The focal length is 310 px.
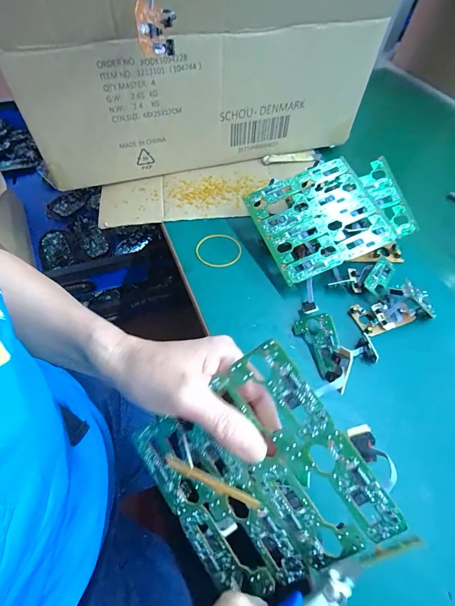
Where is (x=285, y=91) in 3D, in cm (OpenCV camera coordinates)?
(8.5, -31.1, 45.1)

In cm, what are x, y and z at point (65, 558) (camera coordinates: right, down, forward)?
(-14.6, 23.0, 27.6)

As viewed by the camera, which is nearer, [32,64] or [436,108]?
[32,64]

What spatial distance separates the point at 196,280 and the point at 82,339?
16.7 cm

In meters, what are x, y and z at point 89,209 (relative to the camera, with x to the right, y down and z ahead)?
(-0.293, -0.198, 0.651)

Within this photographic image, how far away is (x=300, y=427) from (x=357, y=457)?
3.6 centimetres

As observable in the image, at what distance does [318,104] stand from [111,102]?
0.297 metres

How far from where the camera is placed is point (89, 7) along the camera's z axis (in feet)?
0.969

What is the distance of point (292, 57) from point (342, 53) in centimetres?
6.2

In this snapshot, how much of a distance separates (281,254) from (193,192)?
0.180 metres

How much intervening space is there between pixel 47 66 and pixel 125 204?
16.2cm

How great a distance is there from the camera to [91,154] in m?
0.410

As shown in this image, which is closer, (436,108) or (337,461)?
(337,461)

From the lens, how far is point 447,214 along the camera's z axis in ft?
1.646

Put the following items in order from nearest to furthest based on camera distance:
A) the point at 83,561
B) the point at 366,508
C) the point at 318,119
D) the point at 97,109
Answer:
the point at 366,508 → the point at 83,561 → the point at 97,109 → the point at 318,119

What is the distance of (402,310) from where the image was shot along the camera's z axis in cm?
35.1

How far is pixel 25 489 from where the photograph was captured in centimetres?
15.8

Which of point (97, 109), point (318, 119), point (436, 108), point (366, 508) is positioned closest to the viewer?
point (366, 508)

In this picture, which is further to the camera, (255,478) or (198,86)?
(198,86)

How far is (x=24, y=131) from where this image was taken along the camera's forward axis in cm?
81.0

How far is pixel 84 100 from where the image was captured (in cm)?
36.2

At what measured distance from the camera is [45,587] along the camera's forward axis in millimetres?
255

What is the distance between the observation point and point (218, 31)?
0.349 meters
